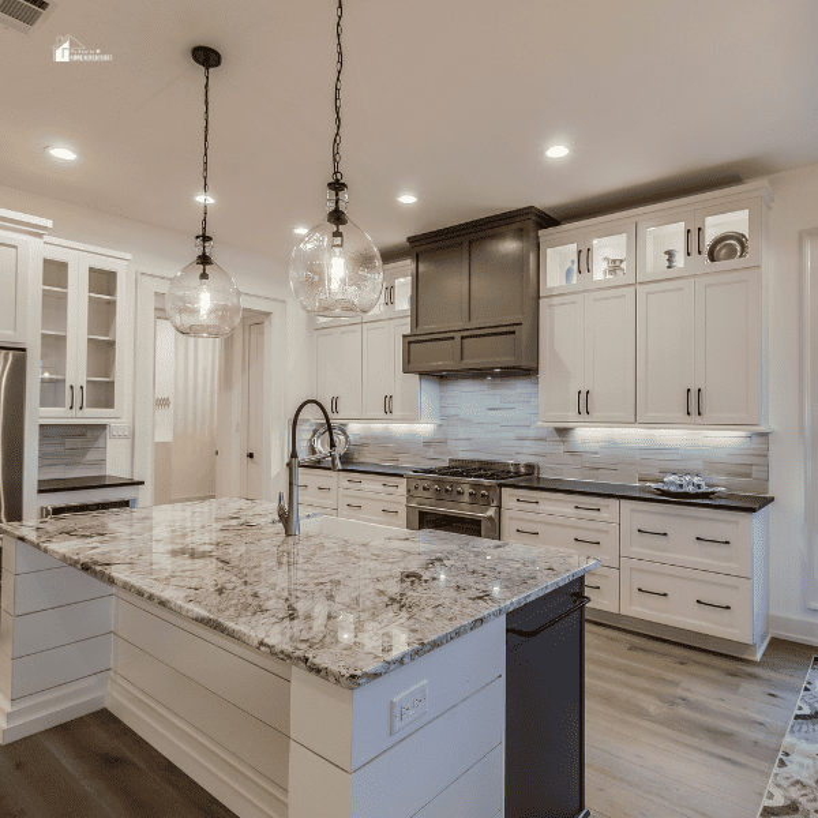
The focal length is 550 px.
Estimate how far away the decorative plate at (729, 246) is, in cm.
344.1
